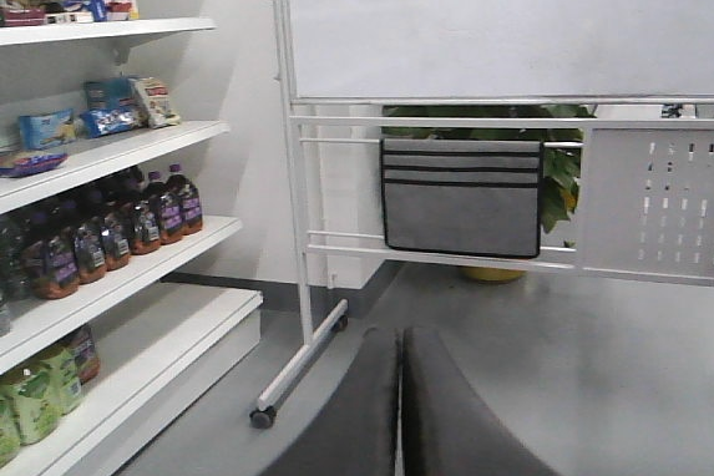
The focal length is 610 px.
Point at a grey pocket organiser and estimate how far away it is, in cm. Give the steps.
Location: (457, 197)
Endpoints: (383, 196), (539, 199)
Span in the image = sqrt((539 - 383)^2 + (199 - 196)^2) = 156 px
Real span: about 38.6 cm
Distance = focal length * real span / span in the image = 610 * 38.6 / 156 = 150.9 cm
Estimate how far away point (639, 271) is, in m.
1.449
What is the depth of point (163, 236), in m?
1.684
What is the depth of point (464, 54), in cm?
140.1
